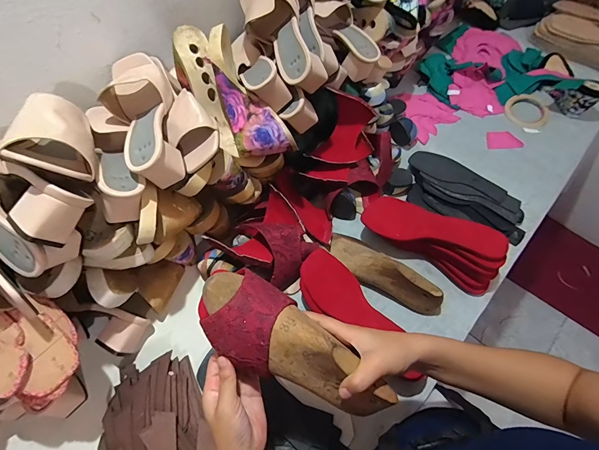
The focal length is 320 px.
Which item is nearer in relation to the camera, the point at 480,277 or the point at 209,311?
the point at 209,311

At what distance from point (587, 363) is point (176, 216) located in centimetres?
158.9

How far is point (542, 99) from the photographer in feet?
2.725

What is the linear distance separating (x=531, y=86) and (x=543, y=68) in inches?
2.57

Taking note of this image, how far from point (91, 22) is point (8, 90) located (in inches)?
5.86

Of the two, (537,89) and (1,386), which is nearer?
(1,386)

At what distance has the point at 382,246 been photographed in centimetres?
66.7

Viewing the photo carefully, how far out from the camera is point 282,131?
0.518 m

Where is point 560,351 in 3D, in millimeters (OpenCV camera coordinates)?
(1024, 497, 1267)

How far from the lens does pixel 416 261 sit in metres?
0.629

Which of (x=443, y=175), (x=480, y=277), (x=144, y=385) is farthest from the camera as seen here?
(x=443, y=175)

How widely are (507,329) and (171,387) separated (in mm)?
1352

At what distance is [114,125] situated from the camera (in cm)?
46.2

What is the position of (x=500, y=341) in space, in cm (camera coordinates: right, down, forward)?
(80.9, 46.9, 129.9)

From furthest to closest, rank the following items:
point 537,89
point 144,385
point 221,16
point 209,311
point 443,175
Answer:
point 537,89, point 443,175, point 221,16, point 144,385, point 209,311

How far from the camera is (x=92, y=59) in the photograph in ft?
1.632

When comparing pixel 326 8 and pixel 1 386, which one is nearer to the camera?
pixel 1 386

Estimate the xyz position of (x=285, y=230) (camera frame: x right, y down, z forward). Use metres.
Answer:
(-0.026, 0.010, 0.587)

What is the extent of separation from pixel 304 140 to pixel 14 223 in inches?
18.86

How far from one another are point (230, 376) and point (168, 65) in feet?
1.761

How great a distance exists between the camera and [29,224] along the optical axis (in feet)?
1.109

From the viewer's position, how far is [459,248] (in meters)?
0.552

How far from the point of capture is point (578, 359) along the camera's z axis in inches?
49.11
